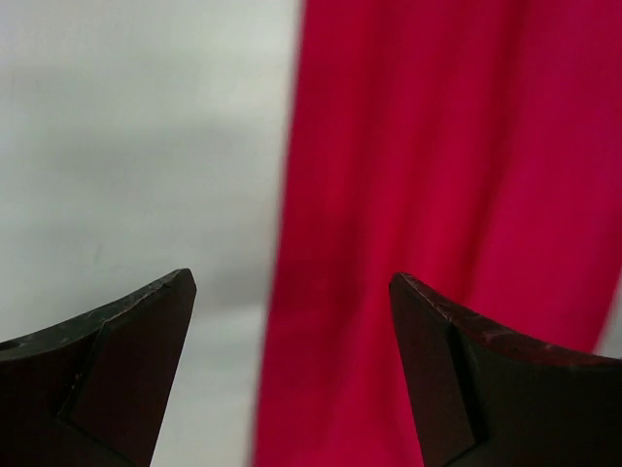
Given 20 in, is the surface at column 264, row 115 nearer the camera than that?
yep
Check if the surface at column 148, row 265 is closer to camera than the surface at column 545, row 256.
yep
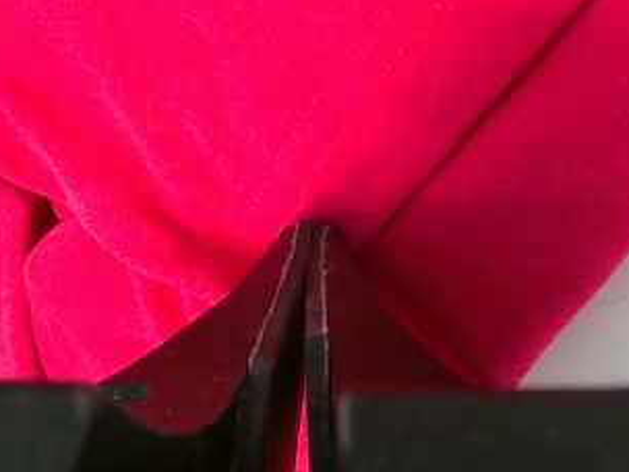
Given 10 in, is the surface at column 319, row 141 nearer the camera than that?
yep
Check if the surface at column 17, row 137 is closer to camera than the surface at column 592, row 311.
nope
